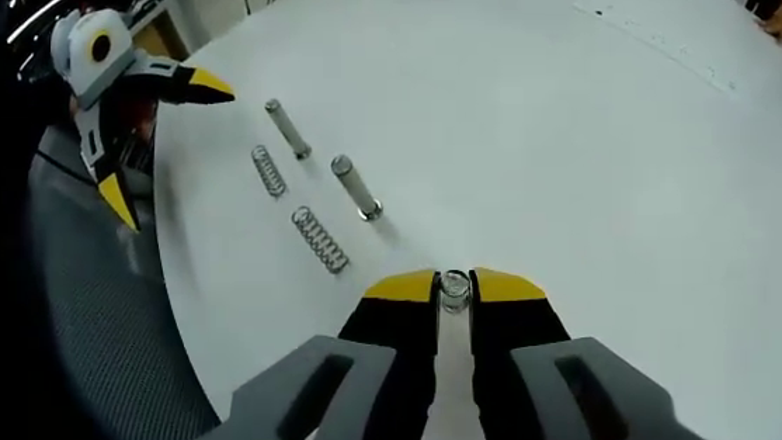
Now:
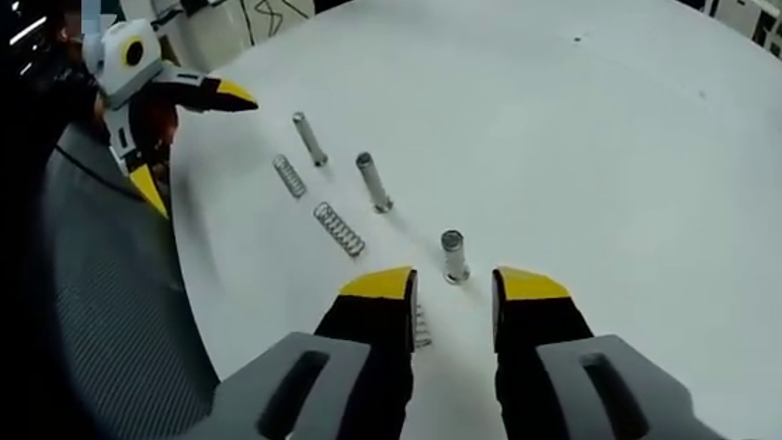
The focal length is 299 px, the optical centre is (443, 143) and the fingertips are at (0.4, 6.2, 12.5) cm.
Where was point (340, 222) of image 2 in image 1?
[321, 231]
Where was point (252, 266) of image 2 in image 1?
[229, 275]
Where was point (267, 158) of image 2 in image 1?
[246, 148]
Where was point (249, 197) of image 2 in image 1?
[228, 192]
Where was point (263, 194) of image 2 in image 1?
[241, 190]
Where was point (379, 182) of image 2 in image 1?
[363, 187]
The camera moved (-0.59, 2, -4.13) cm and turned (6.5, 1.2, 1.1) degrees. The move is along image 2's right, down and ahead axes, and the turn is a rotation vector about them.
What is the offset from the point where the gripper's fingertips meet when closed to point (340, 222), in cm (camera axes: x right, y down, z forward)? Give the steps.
In image 1: (321, 231)
Lens distortion: small
Corrected for the turn = (321, 231) rotated by (-6.5, -1.2, -1.1) degrees = (310, 273)
Parallax in y = 273 - 222 = 51 px
Pixels from centre = 273 - 143 = 130 px
Depth = (focal length * move down - pixels from centre * move ahead) / parallax = (299 * 2 - 130 * (-4.13)) / 51 = (598 - (-536.9)) / 51 = 1134.9 / 51 = 22.3 cm
Right of the camera: about -8.3 cm
Down from the camera: about 6.4 cm
Offset = (right, down, depth) - fingertips = (-8.3, 6.4, 22.3) - (0.4, 6.2, 12.5) = (-8.7, 0.2, 9.8) cm
Between the fingers? no
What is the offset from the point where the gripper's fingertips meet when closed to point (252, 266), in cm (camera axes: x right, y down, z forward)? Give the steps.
In image 1: (229, 275)
Lens distortion: too large to triangulate
Estimated depth: about 19.3 cm
Right of the camera: about -15.7 cm
Down from the camera: about 10.1 cm
Offset = (right, down, depth) - fingertips = (-15.7, 10.1, 19.3) - (0.4, 6.2, 12.5) = (-16.1, 3.9, 6.8) cm
Between the fingers? no
